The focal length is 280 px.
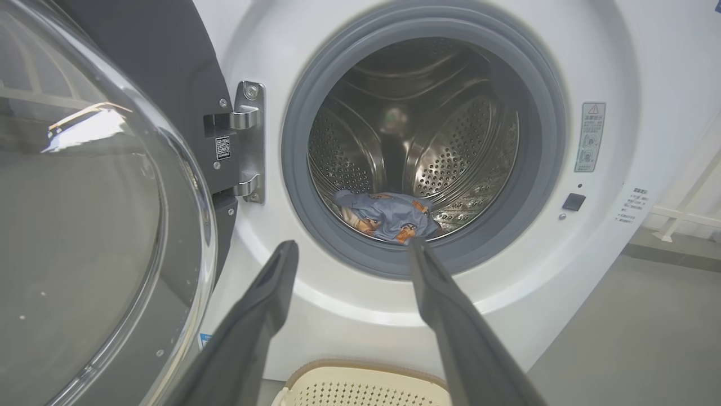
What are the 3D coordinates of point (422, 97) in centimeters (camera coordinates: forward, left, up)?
(55.9, -12.7, 20.2)

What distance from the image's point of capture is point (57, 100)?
4.88 inches

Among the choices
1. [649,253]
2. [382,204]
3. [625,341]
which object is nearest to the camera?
[382,204]

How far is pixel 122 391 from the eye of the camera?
0.684 feet

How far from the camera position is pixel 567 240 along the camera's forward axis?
35.1 cm

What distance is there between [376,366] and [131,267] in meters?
0.375

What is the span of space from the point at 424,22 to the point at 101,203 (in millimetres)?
279

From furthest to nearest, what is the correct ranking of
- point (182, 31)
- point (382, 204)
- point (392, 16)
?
point (382, 204) > point (392, 16) > point (182, 31)

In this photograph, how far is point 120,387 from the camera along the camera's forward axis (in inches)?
8.17

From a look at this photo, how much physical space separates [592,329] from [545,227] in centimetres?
62.4

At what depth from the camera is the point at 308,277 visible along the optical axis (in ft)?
1.288

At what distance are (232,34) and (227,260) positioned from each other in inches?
10.38

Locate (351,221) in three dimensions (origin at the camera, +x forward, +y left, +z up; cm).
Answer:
(47.1, 1.5, -4.4)

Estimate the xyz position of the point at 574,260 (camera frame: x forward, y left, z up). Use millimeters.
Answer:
(346, -275, -82)

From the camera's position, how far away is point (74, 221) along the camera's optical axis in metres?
0.148

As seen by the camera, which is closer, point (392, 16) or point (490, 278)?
point (392, 16)

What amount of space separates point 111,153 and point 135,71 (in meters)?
0.051

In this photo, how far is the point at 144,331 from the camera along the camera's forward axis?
0.715ft

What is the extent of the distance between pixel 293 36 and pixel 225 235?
0.684 ft

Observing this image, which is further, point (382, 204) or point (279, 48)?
point (382, 204)

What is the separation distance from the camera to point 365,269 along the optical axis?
1.258 feet

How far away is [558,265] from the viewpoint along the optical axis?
0.357 metres

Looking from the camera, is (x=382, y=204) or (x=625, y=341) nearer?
(x=382, y=204)
